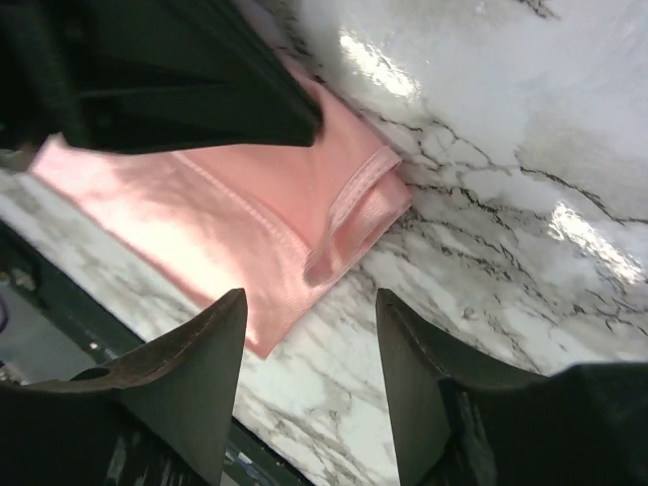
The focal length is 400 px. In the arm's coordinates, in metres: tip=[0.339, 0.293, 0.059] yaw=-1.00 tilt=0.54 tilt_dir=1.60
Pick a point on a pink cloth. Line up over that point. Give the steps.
Pink cloth: at (273, 222)
Where the gripper would land: (340, 259)
Error right in the image ~ -0.045 m
Error up in the image ~ -0.004 m
Image right, in the arm's axes = (cos(yaw), sin(yaw)) = (cos(-1.00), sin(-1.00)) = (0.540, -0.841)
Image up, in the arm's axes = (-sin(yaw), cos(yaw)) = (0.841, 0.540)
Move = error right * image right + error up * image up = -0.045 * (0.540, -0.841) + (-0.004) * (0.841, 0.540) = (-0.028, 0.036) m
New position = tip + move = (0.339, 0.293) + (-0.028, 0.036) = (0.311, 0.329) m
Length of the move = sqrt((-0.028)**2 + 0.036**2) = 0.046 m
Lined up before moving (within 0.02 m)? 0.046 >= 0.02, so no
